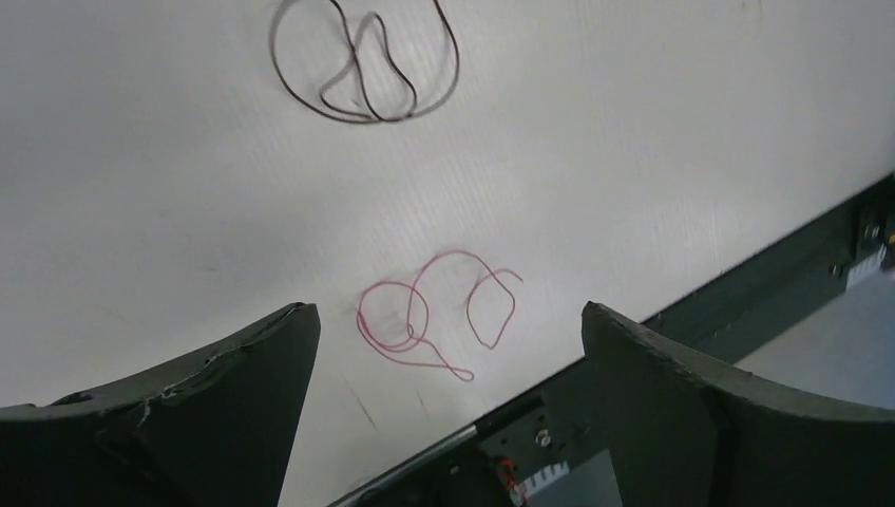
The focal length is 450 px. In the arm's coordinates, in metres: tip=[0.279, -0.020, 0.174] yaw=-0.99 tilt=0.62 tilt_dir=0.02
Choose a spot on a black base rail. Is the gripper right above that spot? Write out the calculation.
Black base rail: pixel (739, 264)
Going straight down, the gripper lands at: (358, 197)
Gap right in the picture ≈ 0.371 m
Gap up in the picture ≈ -0.096 m
Picture right, in the arm's axes = (cos(yaw), sin(yaw)) = (cos(-0.99), sin(-0.99)) = (0.549, -0.836)
Picture up, in the arm's axes = (-sin(yaw), cos(yaw)) = (0.836, 0.549)
Move = gap right × picture right + gap up × picture up = 0.371 × (0.549, -0.836) + (-0.096) × (0.836, 0.549) = (0.123, -0.363) m
New position = tip + move = (0.279, -0.020) + (0.123, -0.363) = (0.402, -0.383) m
Length of the move = √(0.123² + (-0.363)²) = 0.383 m
Lined up (within 0.02 m)? 0.383 ≥ 0.02, so no
